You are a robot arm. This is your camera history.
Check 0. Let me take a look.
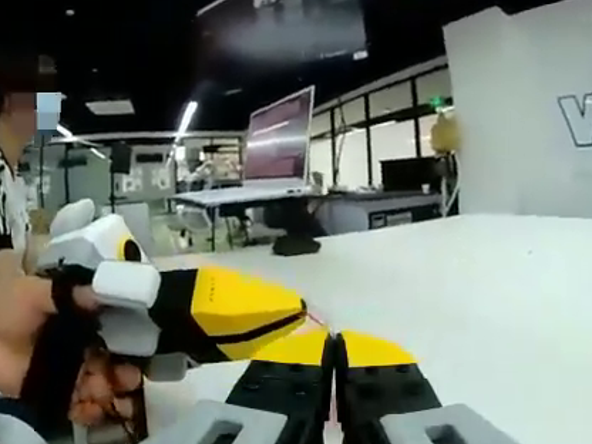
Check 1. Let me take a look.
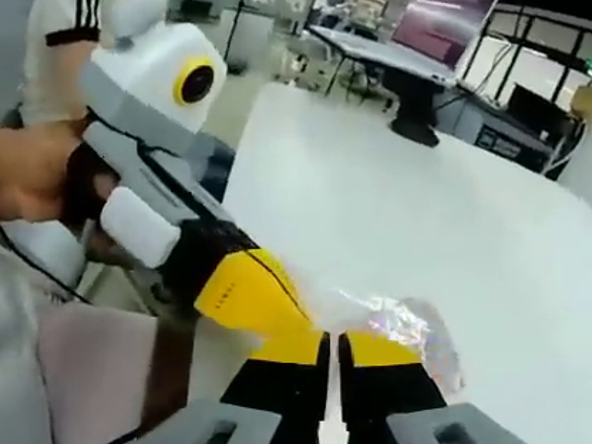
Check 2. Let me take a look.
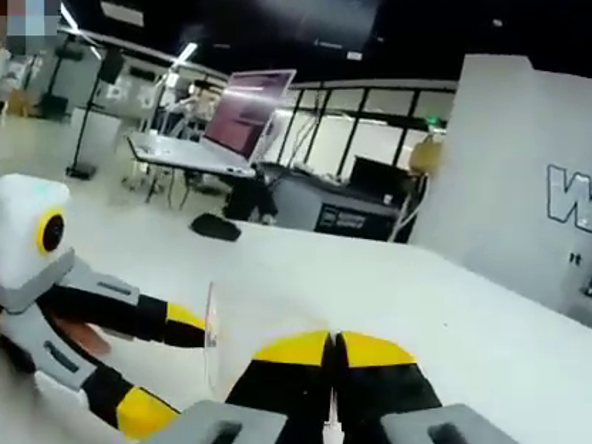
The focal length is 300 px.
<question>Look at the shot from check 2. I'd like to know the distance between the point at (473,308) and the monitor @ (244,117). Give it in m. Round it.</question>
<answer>0.7</answer>
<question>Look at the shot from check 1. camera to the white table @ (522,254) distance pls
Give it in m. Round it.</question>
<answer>0.3</answer>
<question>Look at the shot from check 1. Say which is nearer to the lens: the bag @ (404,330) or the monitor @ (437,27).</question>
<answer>bag</answer>
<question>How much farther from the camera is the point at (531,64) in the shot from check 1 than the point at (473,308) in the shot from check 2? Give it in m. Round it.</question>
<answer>2.1</answer>
